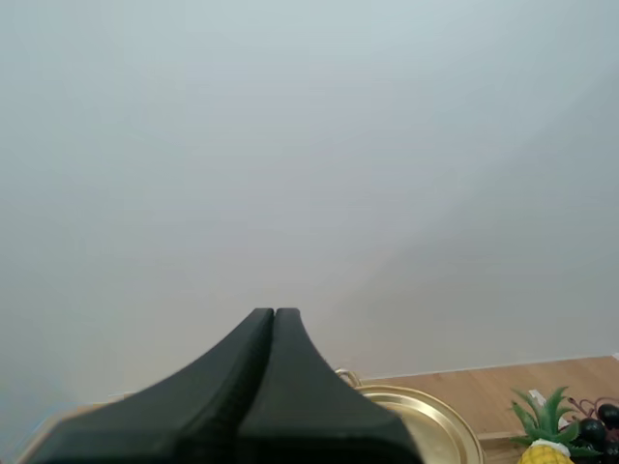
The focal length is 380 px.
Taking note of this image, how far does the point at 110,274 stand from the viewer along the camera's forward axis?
0.495 m

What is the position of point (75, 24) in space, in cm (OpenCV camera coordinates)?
(-26.9, -23.2, 41.7)

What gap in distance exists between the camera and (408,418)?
1.259ft

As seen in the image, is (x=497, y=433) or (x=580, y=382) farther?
(x=580, y=382)

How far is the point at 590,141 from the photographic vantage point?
48.3 centimetres

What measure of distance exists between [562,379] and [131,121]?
2.187ft

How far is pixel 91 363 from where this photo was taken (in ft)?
1.739

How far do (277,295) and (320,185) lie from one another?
16.3cm

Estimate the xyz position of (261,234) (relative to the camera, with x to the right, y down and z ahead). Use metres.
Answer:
(-0.071, 0.004, 0.492)

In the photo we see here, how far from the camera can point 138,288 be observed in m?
0.503

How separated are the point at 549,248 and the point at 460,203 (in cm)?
15.0

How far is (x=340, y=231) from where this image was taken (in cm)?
49.6

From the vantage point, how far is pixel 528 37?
44.6 cm

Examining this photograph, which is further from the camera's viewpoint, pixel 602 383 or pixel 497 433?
pixel 602 383

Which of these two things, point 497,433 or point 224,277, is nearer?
point 497,433

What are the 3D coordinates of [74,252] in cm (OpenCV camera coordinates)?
(-31.4, 2.8, 48.5)

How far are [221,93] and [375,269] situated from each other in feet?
0.977

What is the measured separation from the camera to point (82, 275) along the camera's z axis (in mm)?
494

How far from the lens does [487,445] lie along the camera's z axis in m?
0.406

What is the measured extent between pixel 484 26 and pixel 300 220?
1.052 ft

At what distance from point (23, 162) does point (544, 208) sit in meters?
0.665
